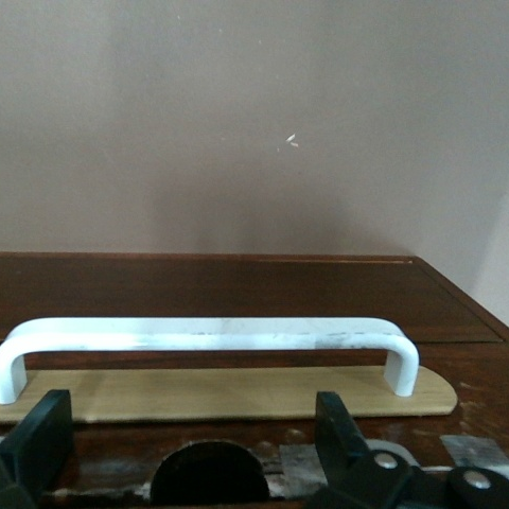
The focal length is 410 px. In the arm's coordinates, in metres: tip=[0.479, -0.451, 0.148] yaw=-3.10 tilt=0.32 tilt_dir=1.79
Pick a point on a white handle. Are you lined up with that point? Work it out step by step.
White handle: at (202, 346)
Going straight down, the gripper lands at: (194, 414)
Gap right in the image: about 0.004 m
Gap up in the image: about 0.031 m
Image right, in the arm's axes = (cos(yaw), sin(yaw)) = (cos(-3.10), sin(-3.10)) = (-0.999, -0.042)
Image up, in the arm's axes = (-sin(yaw), cos(yaw)) = (0.042, -0.999)
Move = gap right * image right + gap up * image up = 0.004 * (-0.999, -0.042) + 0.031 * (0.042, -0.999) = (-0.003, -0.031) m
Goal = tip + move = (0.479, -0.451) + (-0.003, -0.031) = (0.476, -0.482) m
Length of the move = sqrt((-0.003)^2 + (-0.031)^2) = 0.031 m
Lined up (within 0.02 m)? 0.031 >= 0.02, so no
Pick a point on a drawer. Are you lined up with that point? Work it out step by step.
Drawer: at (494, 387)
Going straight down, the gripper lands at: (194, 414)
Gap right in the image: about 0.134 m
Gap up in the image: about -0.005 m (measured parallel to the ground, though from here the point appears above the landing spot)
Image right, in the arm's axes = (cos(yaw), sin(yaw)) = (cos(-3.10), sin(-3.10)) = (-0.999, -0.042)
Image up, in the arm's axes = (-sin(yaw), cos(yaw)) = (0.042, -0.999)
Move = gap right * image right + gap up * image up = 0.134 * (-0.999, -0.042) + (-0.005) * (0.042, -0.999) = (-0.134, -0.001) m
Goal = tip + move = (0.479, -0.451) + (-0.134, -0.001) = (0.345, -0.452) m
Length of the move = sqrt((-0.134)^2 + (-0.001)^2) = 0.134 m
Lined up (within 0.02 m)? 0.134 >= 0.02, so no
